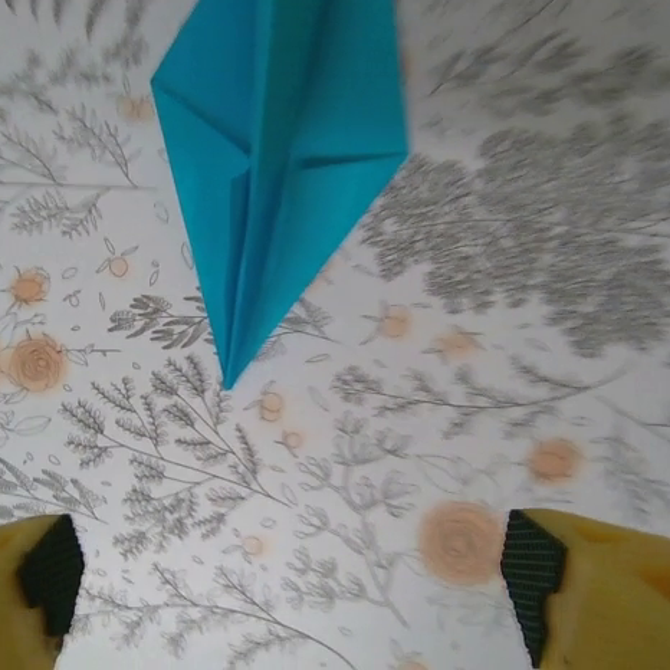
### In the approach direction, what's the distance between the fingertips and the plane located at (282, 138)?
192 millimetres

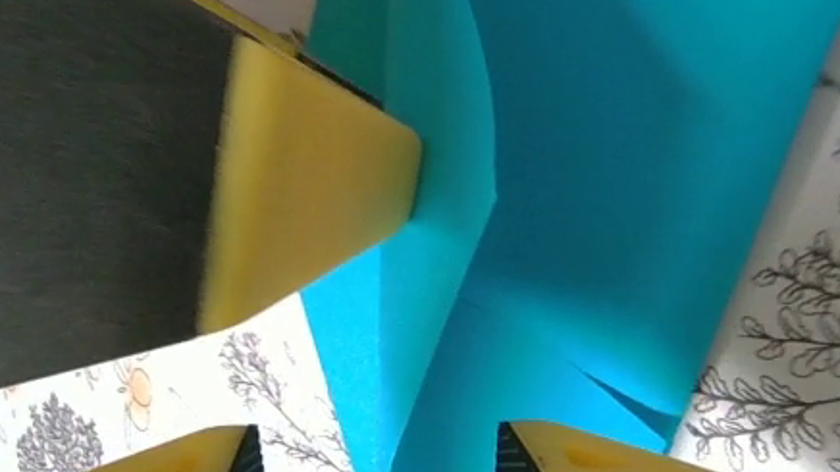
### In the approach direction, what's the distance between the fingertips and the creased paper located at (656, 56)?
41 millimetres

